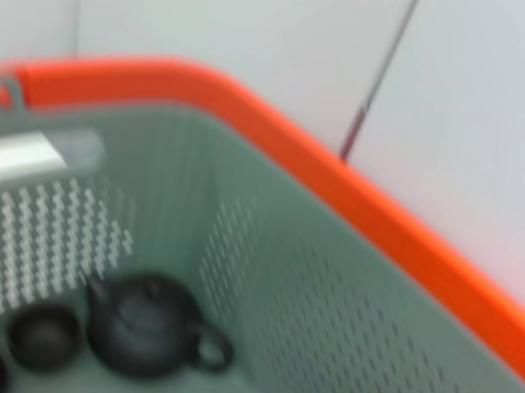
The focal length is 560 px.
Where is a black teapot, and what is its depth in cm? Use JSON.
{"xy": [148, 328], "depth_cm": 36.4}
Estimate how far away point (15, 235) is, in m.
0.335
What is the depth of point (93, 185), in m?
0.346
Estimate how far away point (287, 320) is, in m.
0.353
